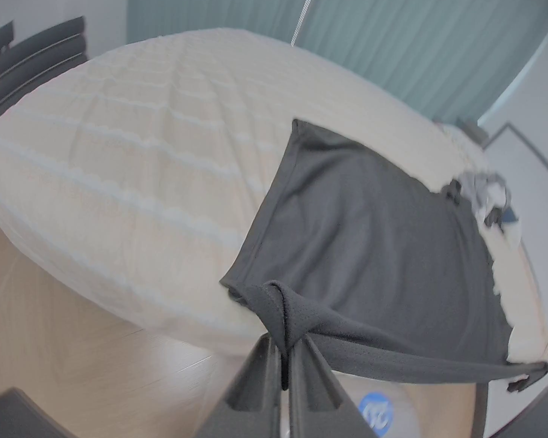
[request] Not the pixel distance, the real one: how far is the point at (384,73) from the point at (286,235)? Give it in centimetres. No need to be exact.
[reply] 178
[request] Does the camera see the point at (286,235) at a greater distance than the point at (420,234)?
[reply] No
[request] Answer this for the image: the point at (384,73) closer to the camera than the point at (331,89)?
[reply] No
